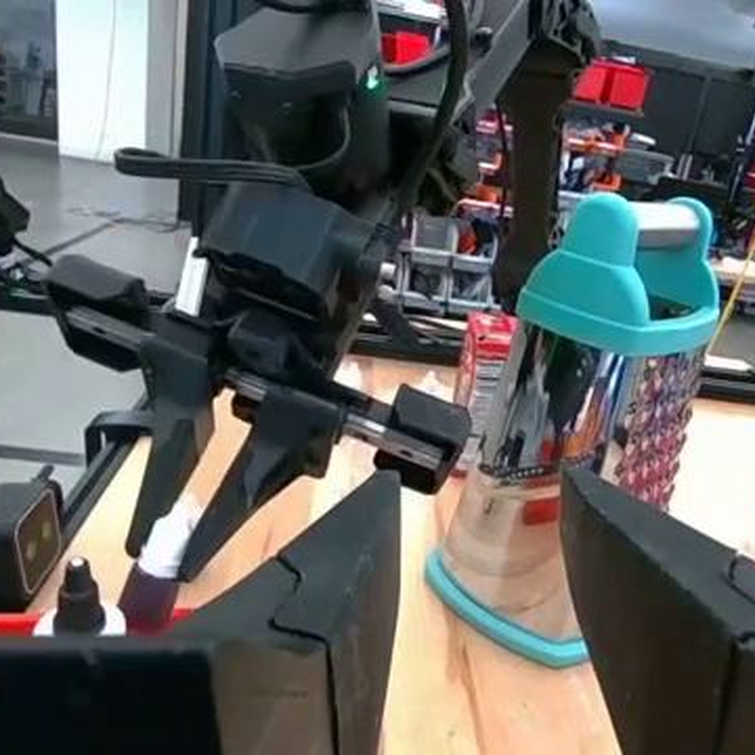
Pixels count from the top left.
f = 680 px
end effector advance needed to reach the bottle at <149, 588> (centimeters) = 10.8
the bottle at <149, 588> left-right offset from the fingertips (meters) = left 0.106
